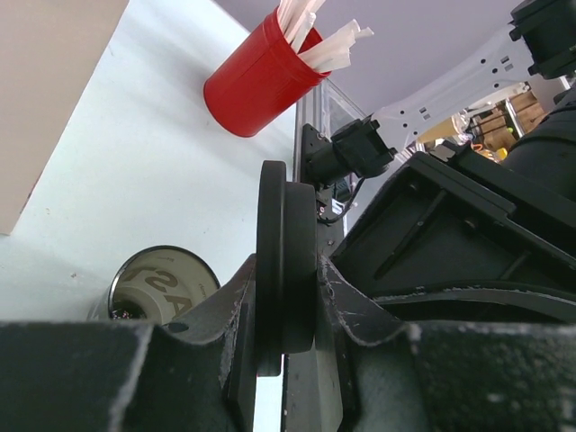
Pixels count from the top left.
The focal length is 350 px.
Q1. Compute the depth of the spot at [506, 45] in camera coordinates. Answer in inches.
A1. 15.8 in

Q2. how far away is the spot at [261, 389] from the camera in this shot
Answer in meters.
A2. 0.386 m

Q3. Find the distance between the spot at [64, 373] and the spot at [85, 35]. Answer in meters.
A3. 0.142 m

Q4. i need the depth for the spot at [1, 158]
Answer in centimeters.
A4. 19.0 cm

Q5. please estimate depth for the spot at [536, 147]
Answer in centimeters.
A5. 16.8 cm

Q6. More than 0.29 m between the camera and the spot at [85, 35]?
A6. no

